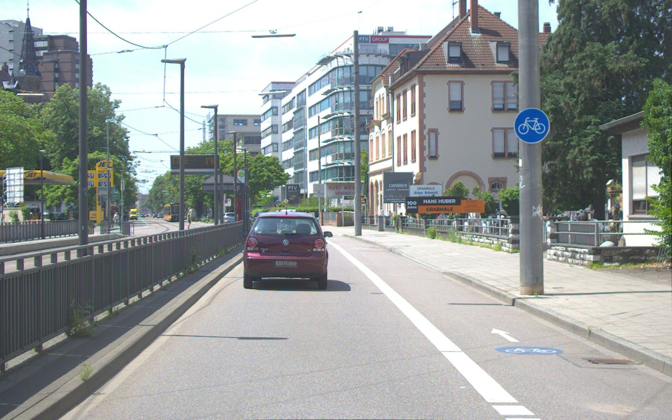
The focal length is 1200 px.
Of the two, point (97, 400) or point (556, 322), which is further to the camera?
point (556, 322)

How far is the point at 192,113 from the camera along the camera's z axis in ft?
86.8

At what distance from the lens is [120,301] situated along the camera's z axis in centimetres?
1542

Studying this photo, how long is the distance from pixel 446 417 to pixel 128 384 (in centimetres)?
308

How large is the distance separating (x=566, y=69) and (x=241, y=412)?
4125 cm

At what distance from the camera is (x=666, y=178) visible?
29125 millimetres

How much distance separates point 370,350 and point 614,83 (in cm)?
3549

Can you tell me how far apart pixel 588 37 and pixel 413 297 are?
26950 millimetres

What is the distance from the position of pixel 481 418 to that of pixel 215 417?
198 cm

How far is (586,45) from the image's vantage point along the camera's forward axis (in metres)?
46.3

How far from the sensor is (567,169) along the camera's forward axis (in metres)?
45.5

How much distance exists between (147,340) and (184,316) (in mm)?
3443

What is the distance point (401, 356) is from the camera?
1309cm

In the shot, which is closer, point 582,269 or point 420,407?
point 420,407

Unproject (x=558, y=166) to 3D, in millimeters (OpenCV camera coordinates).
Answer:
(9008, -1555, 48058)

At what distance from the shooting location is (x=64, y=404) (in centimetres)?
869

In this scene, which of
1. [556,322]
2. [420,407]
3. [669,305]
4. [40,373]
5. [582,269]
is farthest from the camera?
[582,269]

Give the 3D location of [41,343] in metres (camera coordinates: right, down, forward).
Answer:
(-2.68, 1.26, 11.00)

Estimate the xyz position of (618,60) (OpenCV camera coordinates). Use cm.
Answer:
(1064, -540, 4482)

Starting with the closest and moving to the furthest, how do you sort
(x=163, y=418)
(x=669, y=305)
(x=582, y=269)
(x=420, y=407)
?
(x=163, y=418) < (x=420, y=407) < (x=669, y=305) < (x=582, y=269)

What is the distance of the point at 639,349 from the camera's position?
13.0 metres

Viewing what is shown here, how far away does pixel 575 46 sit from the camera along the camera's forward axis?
153 feet

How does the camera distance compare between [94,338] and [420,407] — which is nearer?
[420,407]
